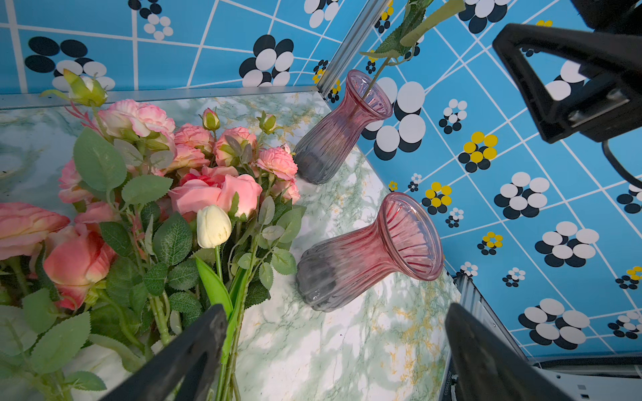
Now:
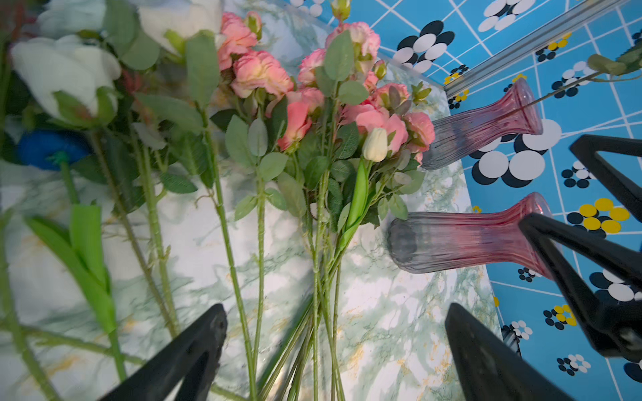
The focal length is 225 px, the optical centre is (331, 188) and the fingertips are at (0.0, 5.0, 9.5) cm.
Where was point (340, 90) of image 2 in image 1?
[126, 195]
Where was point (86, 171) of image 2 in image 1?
out of view
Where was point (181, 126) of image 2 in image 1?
out of view
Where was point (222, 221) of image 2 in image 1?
out of view
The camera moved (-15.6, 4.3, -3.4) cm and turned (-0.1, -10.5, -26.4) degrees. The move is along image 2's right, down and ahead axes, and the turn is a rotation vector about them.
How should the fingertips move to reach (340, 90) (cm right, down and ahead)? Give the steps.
Same point in image 1: (126, 195)
Lens distortion: small
With the camera's turn undone = (126, 195) rotated by (0.1, 10.5, 26.4) degrees = (205, 122)
Disparity in x = 205 - 340 = -135 px
Pixels from centre = 205 - 331 = -126 px
Depth = (focal length * move right - pixels from centre * move ahead) / disparity = (225 * (-15.6) - (-126) * (-3.4)) / (-135) = (-3510 - 428.4) / (-135) = -3938.4 / (-135) = 29.2 cm
Right of the camera: about 1.2 cm
Down from the camera: about -11.9 cm
From the fingertips = (right, down, depth) - fingertips = (1.2, -11.9, 29.2) - (0.0, 5.0, 9.5) = (1.2, -16.9, 19.7) cm
Between the fingers? no
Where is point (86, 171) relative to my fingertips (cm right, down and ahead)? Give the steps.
Same point in image 1: out of view, so can't triangulate
Depth by eye: about 18.9 cm
Right of the camera: about -20.8 cm
Down from the camera: about -1.3 cm
From the fingertips = (right, down, depth) - fingertips = (-20.8, -1.3, 18.9) - (0.0, 5.0, 9.5) = (-20.8, -6.3, 9.4) cm
Between the fingers? no
